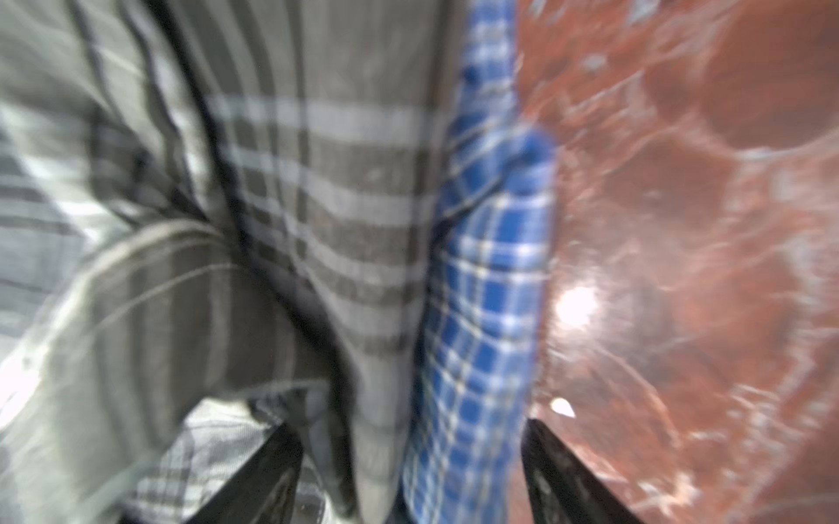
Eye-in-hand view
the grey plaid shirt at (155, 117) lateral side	Left
